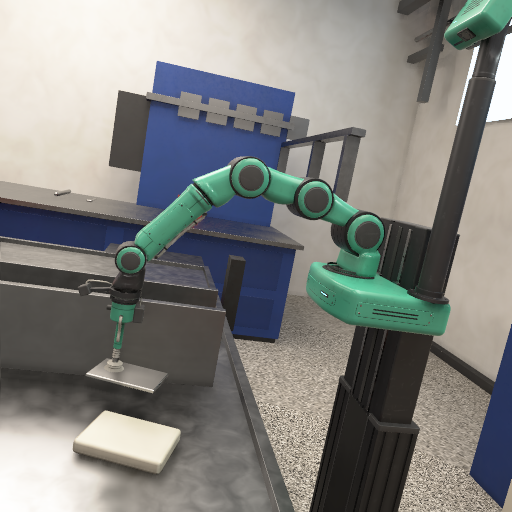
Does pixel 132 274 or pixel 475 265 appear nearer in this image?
pixel 132 274

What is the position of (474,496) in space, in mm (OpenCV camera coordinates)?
(1170, 1288, 2470)

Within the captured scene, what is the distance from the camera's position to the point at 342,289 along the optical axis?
3.253ft

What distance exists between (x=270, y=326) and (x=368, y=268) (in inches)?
124.94

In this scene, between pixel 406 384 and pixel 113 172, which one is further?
pixel 113 172

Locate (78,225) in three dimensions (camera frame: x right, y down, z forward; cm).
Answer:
(-144.5, -24.8, 375.6)

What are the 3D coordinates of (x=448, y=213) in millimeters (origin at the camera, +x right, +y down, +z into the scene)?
(405, -89, 971)

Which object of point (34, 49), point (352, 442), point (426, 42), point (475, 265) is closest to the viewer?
point (352, 442)

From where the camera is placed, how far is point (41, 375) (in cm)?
116.5

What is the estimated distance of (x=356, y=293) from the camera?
0.964 m

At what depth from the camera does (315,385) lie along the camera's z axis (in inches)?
138.33

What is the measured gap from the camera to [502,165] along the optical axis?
442.3 centimetres

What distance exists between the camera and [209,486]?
869mm

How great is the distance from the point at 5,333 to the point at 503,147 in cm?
463.3

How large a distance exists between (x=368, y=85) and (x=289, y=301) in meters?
2.991

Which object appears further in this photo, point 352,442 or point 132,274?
point 352,442

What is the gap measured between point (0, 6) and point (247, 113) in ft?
9.910

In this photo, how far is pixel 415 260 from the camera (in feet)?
3.534

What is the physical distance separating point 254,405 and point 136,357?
33.6cm

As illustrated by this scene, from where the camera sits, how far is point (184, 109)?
484.4cm

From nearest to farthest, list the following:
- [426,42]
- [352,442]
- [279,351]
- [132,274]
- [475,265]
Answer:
[132,274]
[352,442]
[279,351]
[475,265]
[426,42]

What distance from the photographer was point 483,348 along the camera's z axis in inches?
169.46

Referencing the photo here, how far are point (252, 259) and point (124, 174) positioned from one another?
2.493 m
